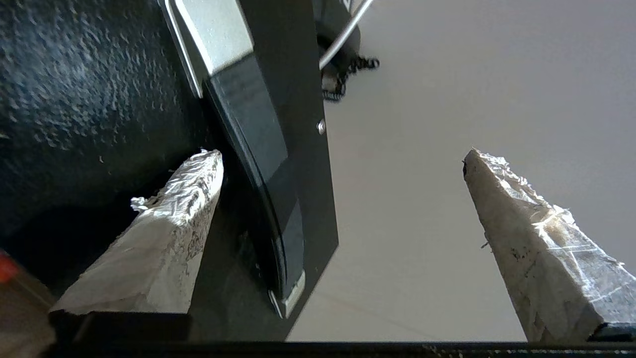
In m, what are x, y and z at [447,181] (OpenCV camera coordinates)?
(0.182, -0.001, 0.449)

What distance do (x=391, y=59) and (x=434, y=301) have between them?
36.1 cm

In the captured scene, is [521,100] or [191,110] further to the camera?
[521,100]

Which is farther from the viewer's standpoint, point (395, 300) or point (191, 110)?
point (395, 300)

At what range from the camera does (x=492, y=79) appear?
0.418 metres

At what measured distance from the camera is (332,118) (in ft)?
1.699

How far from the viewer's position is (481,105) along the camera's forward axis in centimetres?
42.5

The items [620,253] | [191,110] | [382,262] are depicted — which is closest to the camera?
[191,110]

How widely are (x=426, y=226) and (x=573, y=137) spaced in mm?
212

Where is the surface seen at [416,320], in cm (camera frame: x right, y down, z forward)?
(14.7, 20.8, 48.0)

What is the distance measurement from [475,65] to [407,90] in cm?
9.2

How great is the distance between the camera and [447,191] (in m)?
0.450

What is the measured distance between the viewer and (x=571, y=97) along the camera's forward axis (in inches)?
15.11

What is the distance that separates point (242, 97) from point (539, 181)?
1.376 ft

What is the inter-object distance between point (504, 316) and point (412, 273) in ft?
0.427

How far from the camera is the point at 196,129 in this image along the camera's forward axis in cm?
11.9

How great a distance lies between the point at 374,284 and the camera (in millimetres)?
504

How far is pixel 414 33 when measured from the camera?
1.493 feet

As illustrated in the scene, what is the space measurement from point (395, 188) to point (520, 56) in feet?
0.770

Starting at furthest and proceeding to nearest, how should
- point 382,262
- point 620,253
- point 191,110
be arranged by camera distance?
point 382,262
point 620,253
point 191,110

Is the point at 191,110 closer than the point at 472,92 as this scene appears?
Yes

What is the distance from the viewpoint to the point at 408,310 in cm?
48.4

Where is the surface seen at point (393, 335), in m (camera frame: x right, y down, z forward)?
(0.118, 0.240, 0.499)
